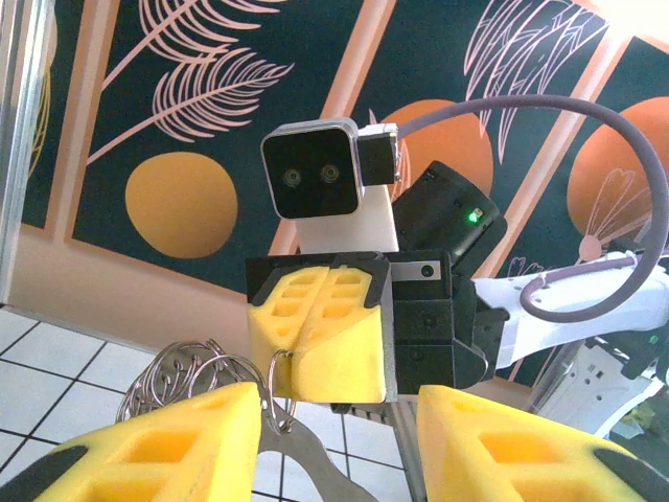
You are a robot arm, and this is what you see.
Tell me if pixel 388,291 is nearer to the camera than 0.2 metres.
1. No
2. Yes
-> 2. Yes
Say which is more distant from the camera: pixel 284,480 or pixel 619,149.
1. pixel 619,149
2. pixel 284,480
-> 1. pixel 619,149
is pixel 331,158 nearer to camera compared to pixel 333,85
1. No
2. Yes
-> 2. Yes
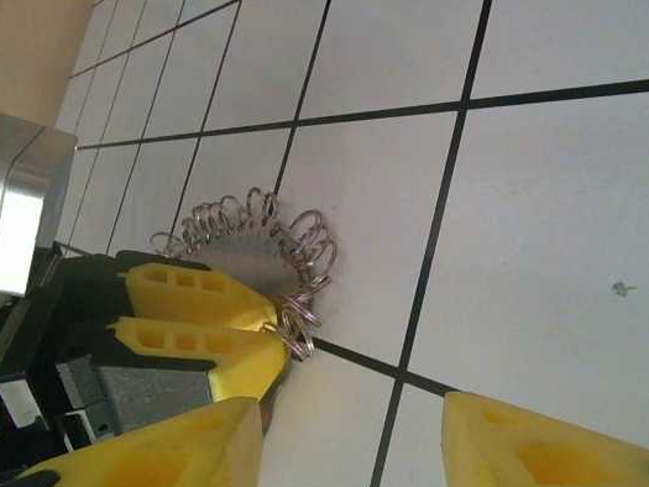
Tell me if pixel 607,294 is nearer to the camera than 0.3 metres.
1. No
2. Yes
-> 2. Yes
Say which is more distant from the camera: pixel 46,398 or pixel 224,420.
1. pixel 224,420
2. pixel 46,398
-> 2. pixel 46,398
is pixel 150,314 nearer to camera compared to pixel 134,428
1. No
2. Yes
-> 1. No
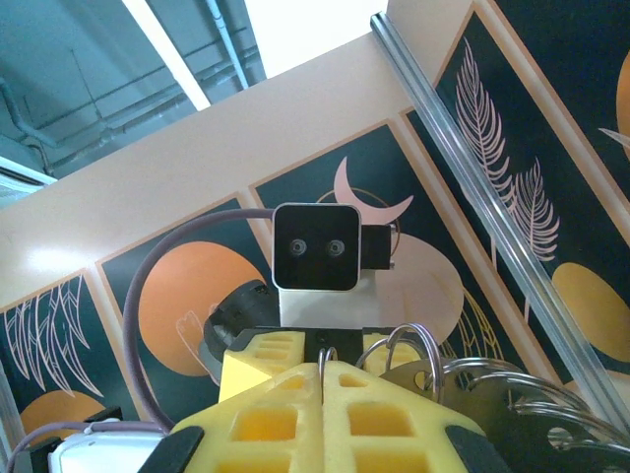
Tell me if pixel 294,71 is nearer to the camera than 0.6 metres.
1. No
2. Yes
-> 1. No
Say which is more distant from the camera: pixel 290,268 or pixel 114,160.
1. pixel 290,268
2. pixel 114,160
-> 2. pixel 114,160
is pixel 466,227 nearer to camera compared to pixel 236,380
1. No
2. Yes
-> 1. No
